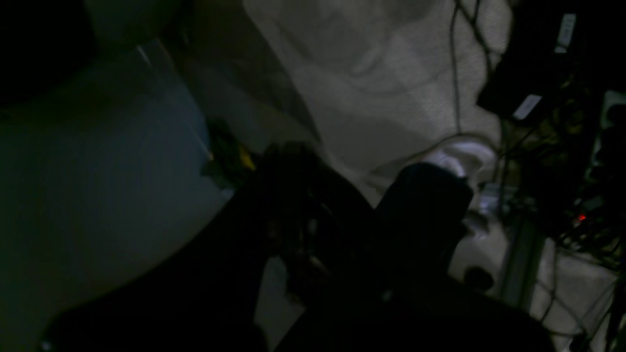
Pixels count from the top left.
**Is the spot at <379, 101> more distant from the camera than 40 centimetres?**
No

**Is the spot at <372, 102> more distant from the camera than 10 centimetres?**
Yes

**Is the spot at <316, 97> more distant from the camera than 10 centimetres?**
Yes

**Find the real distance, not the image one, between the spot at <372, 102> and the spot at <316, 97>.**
6 centimetres

